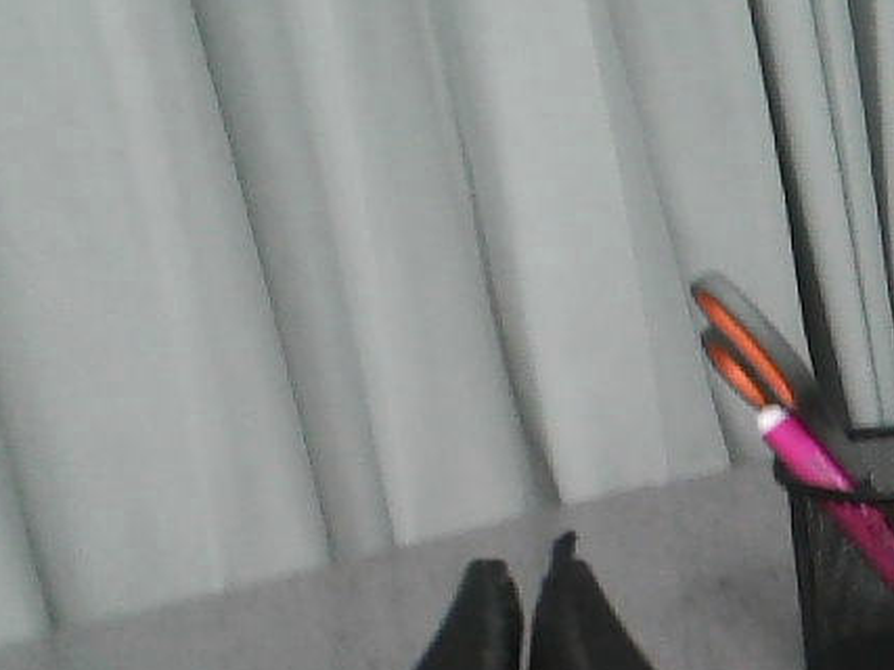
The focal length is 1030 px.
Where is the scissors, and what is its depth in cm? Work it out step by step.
Position in the image: (750, 354)
Endpoints: (691, 294), (856, 459)
Apparent span = √((856 - 691)² + (459 - 294)²) = 233 px
True span ≈ 9.1 cm
Distance from the camera = focal length · true span / apparent span = 1030 · 9.1 / 233 = 40.2 cm
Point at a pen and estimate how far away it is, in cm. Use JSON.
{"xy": [807, 459], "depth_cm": 38.0}
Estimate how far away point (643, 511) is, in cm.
64.9
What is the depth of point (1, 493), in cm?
56.9
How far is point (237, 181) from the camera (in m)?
0.599
